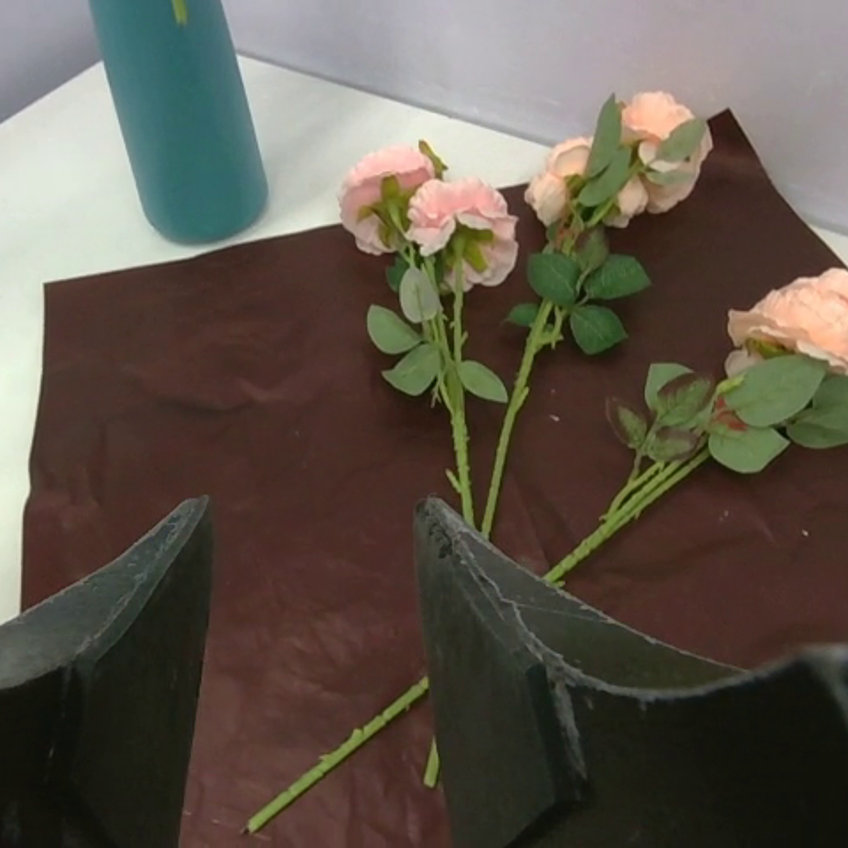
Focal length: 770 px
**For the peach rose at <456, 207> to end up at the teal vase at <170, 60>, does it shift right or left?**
Left

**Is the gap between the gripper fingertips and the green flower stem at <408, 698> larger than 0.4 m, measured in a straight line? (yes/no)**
No

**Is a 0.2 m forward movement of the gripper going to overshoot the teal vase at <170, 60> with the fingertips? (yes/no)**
No

